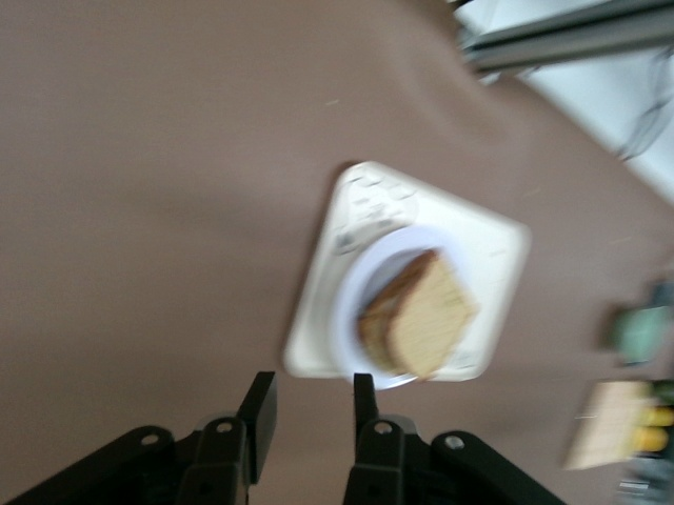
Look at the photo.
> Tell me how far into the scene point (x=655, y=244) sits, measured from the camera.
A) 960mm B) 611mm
A
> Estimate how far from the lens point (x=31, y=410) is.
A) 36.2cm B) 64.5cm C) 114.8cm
A
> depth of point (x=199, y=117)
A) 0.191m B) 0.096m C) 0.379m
C
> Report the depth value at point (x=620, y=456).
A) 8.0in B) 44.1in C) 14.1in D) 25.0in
B
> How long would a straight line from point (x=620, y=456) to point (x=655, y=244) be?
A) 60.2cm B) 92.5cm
A
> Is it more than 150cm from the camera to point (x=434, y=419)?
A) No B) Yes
A
